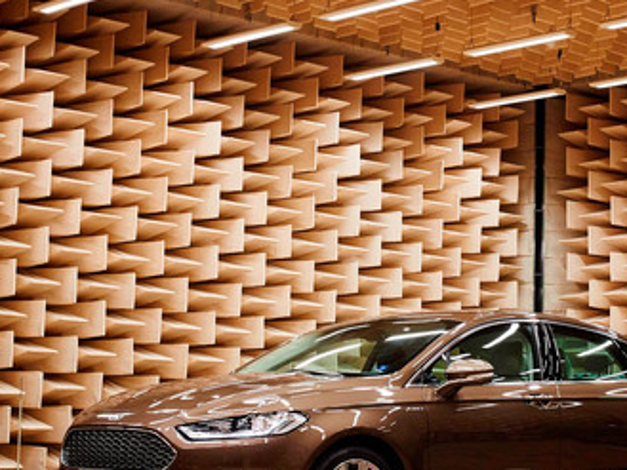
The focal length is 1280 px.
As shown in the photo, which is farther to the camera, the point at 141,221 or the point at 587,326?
the point at 141,221

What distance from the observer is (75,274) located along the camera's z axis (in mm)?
10966

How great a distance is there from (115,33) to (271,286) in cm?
281

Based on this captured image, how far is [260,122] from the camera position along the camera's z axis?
1255cm

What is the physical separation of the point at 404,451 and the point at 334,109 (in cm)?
822

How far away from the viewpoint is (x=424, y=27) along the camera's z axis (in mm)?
12538

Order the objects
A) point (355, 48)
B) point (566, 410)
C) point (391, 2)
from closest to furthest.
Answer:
1. point (566, 410)
2. point (391, 2)
3. point (355, 48)

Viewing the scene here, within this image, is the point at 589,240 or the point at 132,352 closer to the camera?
the point at 132,352

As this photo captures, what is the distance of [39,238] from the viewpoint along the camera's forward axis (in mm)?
10815

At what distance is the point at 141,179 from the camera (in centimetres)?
1166

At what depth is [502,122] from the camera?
15.0m

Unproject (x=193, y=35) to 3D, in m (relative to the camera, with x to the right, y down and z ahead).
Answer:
(-1.12, -1.88, 12.14)

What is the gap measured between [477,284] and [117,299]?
4653 mm

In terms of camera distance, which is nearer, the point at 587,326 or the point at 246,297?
the point at 587,326

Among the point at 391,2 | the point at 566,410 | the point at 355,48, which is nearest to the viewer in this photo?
the point at 566,410

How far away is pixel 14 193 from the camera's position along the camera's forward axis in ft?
35.2

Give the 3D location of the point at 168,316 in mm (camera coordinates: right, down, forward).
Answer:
(-1310, 745, 11788)

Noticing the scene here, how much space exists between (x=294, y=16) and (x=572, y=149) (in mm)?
4401

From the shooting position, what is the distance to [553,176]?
49.4 ft

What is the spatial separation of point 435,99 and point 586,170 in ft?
6.74

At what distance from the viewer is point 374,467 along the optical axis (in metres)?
5.26

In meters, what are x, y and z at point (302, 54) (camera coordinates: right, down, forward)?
(-0.12, -1.87, 13.31)

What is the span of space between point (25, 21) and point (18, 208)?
5.40 ft
